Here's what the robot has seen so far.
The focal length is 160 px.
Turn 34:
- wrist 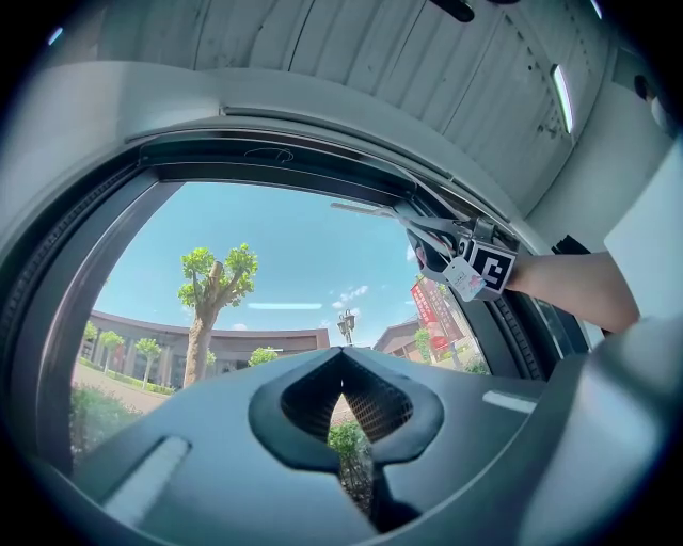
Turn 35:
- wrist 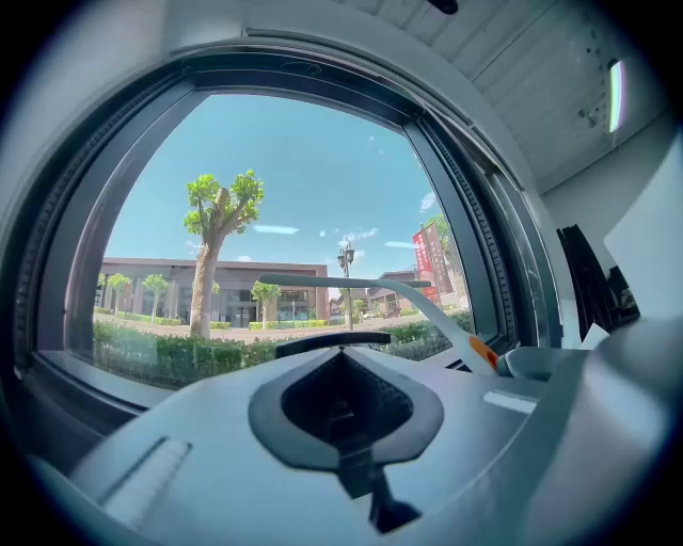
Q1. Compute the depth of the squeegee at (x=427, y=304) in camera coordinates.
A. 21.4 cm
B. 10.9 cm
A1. B

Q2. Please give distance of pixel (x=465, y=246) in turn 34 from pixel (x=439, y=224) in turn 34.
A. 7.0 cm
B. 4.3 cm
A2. A

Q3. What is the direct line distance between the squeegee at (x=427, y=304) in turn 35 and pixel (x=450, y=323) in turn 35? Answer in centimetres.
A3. 2.2 cm

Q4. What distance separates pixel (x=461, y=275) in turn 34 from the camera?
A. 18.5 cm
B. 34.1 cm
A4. A

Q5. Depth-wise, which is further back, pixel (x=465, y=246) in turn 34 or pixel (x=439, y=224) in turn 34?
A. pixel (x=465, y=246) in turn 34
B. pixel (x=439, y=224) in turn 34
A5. B

